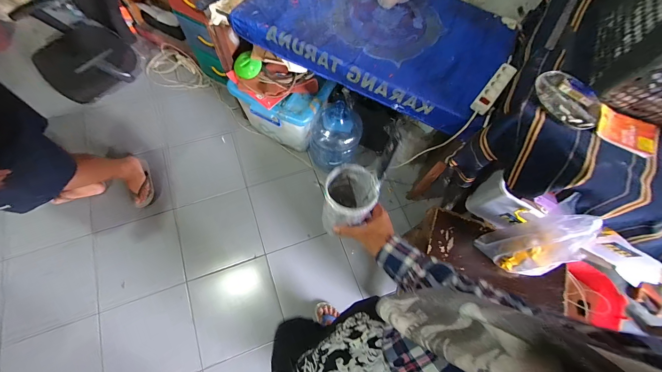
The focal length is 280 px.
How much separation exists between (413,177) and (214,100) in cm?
147.2

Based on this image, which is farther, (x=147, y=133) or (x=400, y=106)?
(x=147, y=133)

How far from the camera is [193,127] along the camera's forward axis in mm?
2104

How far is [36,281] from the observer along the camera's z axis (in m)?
1.48

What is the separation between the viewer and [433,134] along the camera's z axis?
4.896ft

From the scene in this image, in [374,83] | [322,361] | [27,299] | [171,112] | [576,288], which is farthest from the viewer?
[171,112]

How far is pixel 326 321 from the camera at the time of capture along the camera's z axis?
1.44 m

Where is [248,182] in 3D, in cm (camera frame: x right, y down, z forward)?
(-53.9, -2.6, 183.8)

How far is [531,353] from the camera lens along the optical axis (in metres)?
0.22

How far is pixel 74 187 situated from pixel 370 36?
173.0 centimetres

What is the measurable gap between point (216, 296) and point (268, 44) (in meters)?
1.29

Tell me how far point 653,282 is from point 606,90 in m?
1.39

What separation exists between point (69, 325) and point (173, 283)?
1.609 ft

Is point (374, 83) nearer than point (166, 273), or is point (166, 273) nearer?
point (374, 83)

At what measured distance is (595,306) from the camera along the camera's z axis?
131.3cm

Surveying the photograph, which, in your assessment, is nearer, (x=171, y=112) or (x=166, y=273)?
(x=166, y=273)

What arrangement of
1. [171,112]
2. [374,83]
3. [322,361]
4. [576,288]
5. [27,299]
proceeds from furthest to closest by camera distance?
[171,112] > [27,299] > [576,288] > [374,83] > [322,361]

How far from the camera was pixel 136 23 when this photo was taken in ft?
6.67

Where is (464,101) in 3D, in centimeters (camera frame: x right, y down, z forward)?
(49.0, -31.2, 103.6)

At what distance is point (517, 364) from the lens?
0.22 meters

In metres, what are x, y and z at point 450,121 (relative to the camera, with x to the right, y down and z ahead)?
(0.444, -0.239, 1.048)

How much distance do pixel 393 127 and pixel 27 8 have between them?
2.54 m

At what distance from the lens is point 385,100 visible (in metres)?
1.09
